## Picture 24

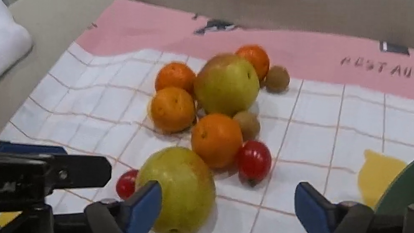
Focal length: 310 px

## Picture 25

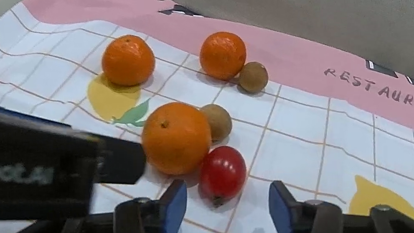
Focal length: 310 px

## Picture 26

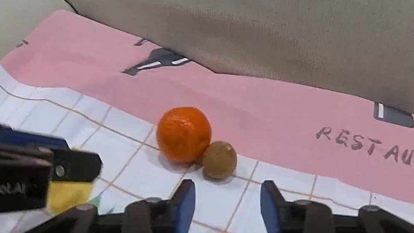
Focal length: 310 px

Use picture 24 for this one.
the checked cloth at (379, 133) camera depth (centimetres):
28.6
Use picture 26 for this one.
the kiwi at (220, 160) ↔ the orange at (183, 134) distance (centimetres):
3.3
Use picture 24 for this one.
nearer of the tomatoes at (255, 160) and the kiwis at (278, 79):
tomatoes
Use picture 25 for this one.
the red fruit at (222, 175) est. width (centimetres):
2.9
